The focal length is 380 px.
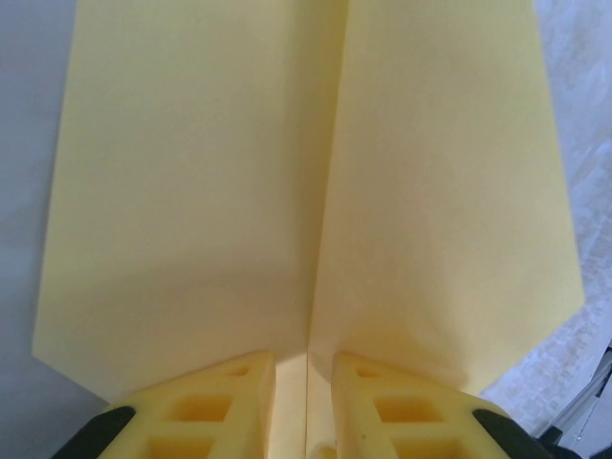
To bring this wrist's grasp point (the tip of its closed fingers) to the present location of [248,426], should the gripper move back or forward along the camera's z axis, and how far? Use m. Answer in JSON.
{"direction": "back", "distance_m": 0.034}

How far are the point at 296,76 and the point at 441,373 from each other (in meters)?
0.074

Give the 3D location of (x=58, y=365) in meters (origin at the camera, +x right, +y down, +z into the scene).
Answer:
(-0.040, 0.022, 0.062)

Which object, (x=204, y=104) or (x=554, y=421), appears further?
(x=554, y=421)

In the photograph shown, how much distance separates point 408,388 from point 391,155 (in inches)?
1.88

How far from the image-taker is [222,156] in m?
0.065

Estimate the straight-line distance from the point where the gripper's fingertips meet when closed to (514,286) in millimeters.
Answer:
59

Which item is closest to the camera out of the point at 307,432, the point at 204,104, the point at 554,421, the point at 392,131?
the point at 204,104

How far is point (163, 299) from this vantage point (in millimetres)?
67

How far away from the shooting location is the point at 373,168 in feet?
0.270

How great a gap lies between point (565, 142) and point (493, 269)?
0.317ft

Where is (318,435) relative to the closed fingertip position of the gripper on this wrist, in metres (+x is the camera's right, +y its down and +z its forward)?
(0.004, 0.021, 0.007)

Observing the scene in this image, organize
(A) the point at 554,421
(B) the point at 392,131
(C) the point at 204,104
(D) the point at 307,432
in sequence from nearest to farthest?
1. (C) the point at 204,104
2. (B) the point at 392,131
3. (D) the point at 307,432
4. (A) the point at 554,421

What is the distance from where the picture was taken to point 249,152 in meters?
0.068

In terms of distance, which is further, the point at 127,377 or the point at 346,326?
the point at 346,326

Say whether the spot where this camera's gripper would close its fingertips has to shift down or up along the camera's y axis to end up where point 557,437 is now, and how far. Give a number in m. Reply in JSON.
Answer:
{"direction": "down", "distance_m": 0.188}

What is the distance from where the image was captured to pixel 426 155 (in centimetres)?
8.4

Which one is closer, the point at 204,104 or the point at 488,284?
the point at 204,104

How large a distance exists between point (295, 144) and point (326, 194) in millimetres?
15

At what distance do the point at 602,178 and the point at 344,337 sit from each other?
0.195m

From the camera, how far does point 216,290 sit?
0.239ft

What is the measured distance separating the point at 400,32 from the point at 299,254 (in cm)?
5.0

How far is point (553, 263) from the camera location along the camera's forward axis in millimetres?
102

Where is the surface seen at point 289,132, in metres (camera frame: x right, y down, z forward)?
(-0.002, -0.019, 0.071)

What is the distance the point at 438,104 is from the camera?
8.4cm

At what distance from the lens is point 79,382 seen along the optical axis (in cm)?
6.5

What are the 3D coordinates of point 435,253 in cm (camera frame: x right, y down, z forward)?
(3.1, 0.5, 8.7)
